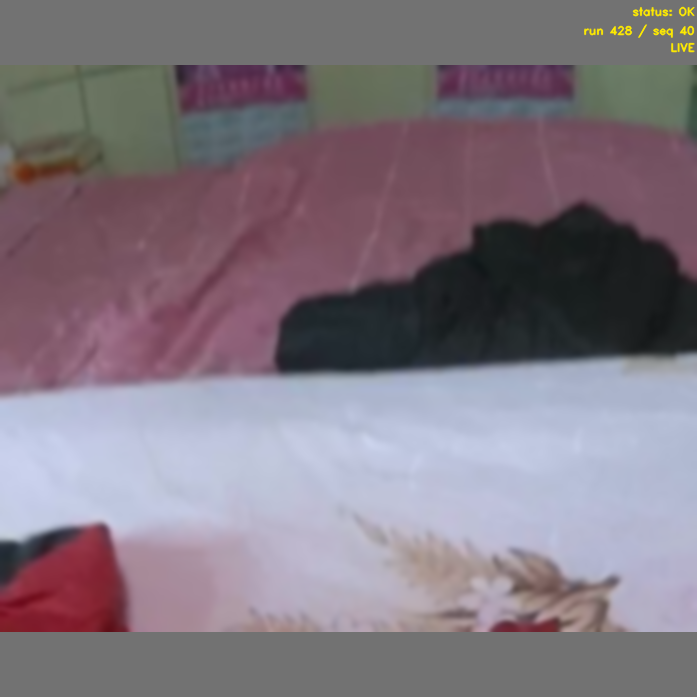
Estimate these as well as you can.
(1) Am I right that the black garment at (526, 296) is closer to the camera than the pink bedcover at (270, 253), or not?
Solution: Yep.
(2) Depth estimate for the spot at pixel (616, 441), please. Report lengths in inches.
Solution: The depth is 12.5 inches.
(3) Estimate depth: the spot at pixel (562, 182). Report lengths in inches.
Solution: I'd estimate 51.1 inches.
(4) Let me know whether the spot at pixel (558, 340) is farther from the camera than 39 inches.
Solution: Nope.
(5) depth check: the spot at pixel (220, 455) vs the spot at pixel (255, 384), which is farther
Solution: The spot at pixel (255, 384).
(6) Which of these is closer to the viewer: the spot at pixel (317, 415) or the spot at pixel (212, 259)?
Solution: That would be the spot at pixel (317, 415).
